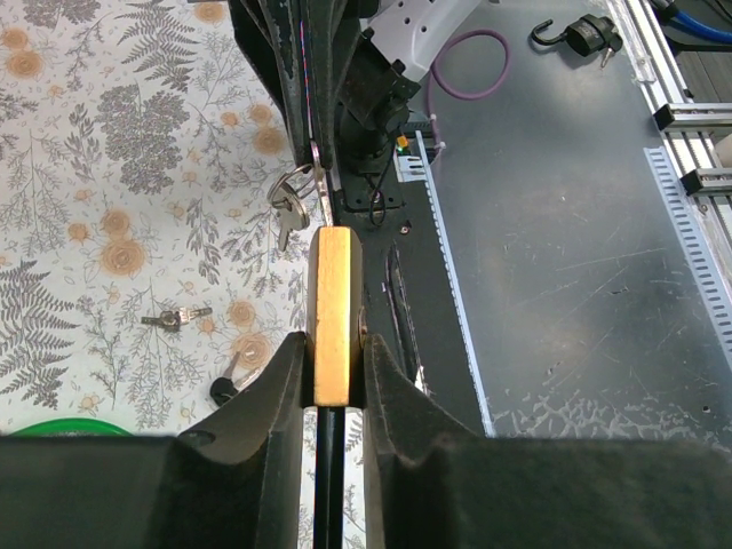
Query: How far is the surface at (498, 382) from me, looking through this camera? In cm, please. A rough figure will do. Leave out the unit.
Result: 55
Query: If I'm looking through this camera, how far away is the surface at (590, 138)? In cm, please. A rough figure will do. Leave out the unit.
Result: 71
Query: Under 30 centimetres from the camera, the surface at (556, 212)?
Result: no
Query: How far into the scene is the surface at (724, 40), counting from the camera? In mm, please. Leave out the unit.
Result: 878
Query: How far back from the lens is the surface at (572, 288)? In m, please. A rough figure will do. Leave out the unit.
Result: 0.62
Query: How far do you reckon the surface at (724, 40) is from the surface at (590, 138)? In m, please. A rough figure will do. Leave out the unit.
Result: 0.40
